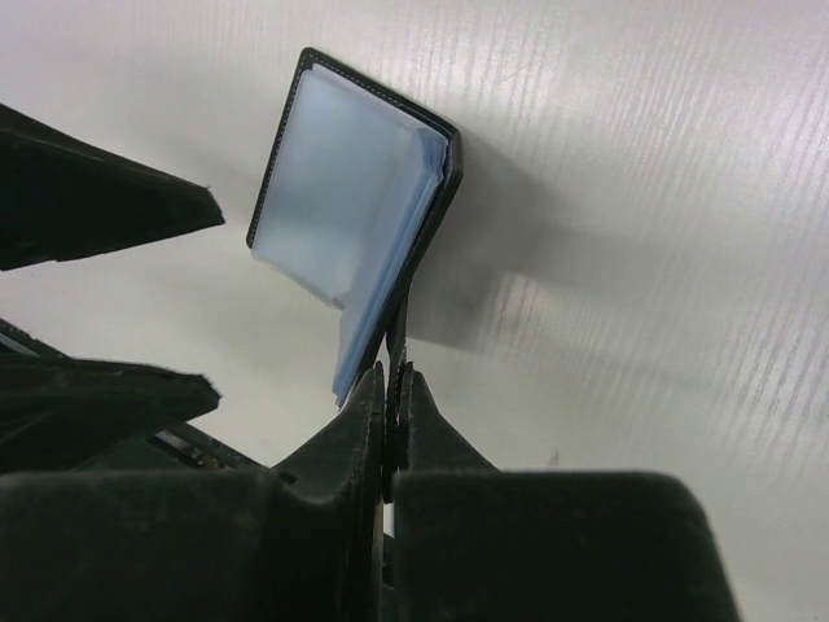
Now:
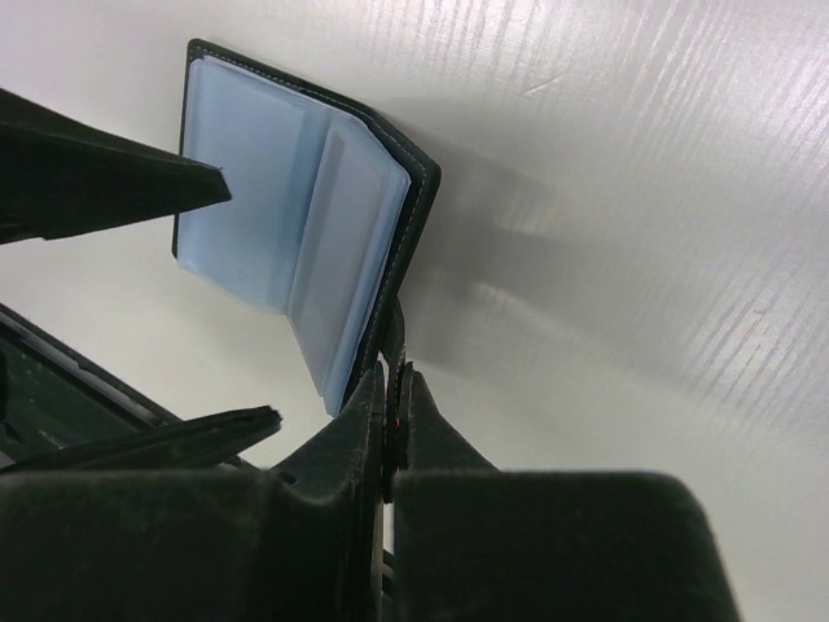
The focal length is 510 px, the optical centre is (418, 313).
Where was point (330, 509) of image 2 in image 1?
on the gripper
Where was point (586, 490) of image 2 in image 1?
on the gripper
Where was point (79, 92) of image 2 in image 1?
[126, 141]
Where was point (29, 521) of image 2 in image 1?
on the gripper
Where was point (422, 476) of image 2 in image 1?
on the gripper
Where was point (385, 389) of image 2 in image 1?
on the gripper
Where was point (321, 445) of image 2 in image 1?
on the gripper
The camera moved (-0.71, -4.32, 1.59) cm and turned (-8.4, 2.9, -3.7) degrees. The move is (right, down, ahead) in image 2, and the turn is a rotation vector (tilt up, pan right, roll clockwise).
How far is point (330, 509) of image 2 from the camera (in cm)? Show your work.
Match in image 1: it moves with the camera, so can't triangulate
Depth by eye ~ 4.4 cm
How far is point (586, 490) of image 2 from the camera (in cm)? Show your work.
Match in image 1: it moves with the camera, so can't triangulate
Depth by eye ~ 3.3 cm
